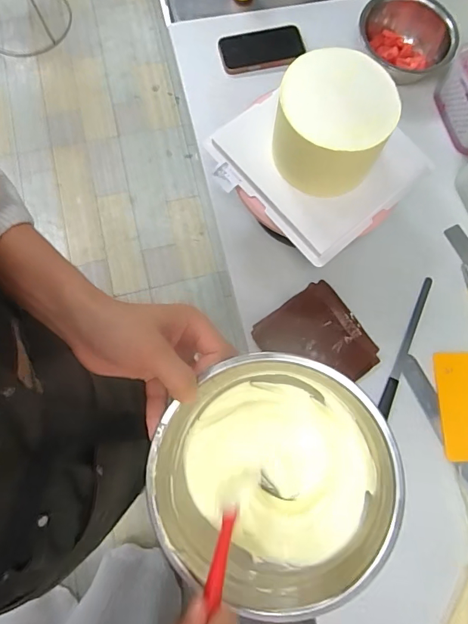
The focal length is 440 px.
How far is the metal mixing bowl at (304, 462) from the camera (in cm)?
35.1
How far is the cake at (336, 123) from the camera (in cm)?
52.0
